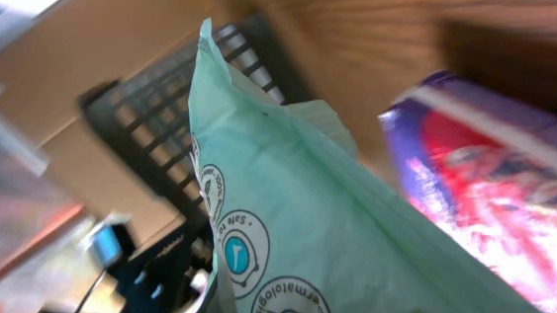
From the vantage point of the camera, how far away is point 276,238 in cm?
7.9

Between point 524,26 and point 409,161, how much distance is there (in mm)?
77

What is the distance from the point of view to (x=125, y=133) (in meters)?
0.457

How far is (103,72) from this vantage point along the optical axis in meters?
0.775

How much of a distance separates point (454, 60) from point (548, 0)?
61 mm

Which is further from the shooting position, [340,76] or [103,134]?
[103,134]

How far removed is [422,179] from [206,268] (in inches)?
11.87

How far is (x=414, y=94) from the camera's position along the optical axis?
182mm

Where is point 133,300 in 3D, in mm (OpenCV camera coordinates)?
(-140, 139, 304)

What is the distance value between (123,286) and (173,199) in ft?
0.557

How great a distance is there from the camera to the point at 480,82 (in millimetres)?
176

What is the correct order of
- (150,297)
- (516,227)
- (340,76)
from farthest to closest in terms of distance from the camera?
(340,76), (150,297), (516,227)

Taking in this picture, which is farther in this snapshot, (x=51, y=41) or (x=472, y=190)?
(x=51, y=41)

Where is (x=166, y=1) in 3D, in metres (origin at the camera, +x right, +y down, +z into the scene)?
(-0.269, -0.374, 0.752)

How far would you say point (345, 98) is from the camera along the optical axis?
0.377 meters

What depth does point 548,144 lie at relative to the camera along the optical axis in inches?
5.16

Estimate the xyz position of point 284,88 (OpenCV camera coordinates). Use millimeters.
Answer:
(8, -102, 480)

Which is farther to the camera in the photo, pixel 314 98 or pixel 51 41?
pixel 51 41

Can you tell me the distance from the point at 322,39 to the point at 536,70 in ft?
0.688

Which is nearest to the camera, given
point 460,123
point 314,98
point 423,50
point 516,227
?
point 516,227

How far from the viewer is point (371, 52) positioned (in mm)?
255

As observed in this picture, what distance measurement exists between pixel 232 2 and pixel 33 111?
23.89 inches

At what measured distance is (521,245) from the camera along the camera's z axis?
5.33 inches
